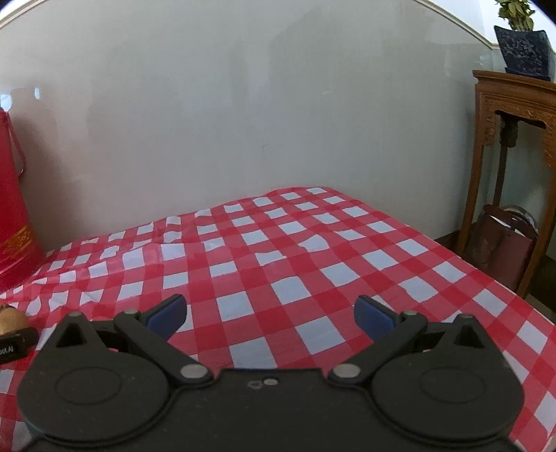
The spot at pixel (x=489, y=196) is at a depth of 83.1 cm.
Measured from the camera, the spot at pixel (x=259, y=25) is 37.0 cm away.
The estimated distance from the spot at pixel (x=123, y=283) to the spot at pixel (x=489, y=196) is 128.7 cm.
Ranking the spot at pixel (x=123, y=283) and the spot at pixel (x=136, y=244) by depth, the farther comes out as the spot at pixel (x=136, y=244).
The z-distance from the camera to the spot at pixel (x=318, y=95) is 46.4 cm.
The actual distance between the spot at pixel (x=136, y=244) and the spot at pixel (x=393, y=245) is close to 36.3 cm.
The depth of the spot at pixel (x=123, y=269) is 29.4 cm.
